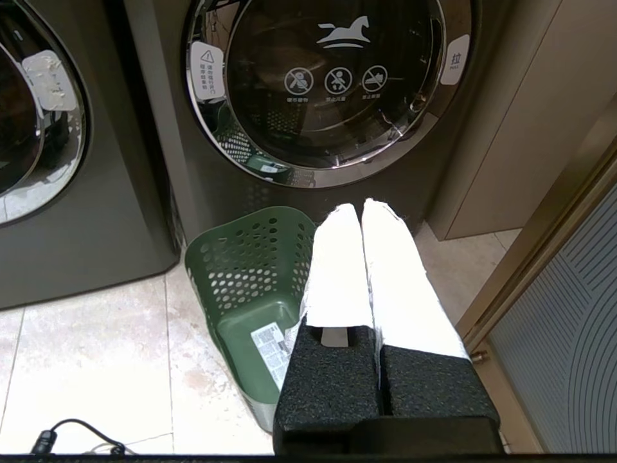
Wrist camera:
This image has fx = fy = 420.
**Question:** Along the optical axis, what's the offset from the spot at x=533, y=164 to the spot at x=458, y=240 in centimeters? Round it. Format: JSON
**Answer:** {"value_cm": 20}

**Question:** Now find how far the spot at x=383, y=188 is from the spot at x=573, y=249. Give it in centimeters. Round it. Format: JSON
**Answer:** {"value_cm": 44}

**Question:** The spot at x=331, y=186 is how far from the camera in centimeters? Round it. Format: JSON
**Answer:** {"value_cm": 93}

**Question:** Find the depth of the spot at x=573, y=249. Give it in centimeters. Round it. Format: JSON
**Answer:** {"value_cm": 66}

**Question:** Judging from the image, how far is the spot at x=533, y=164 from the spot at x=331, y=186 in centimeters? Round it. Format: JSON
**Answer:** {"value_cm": 52}

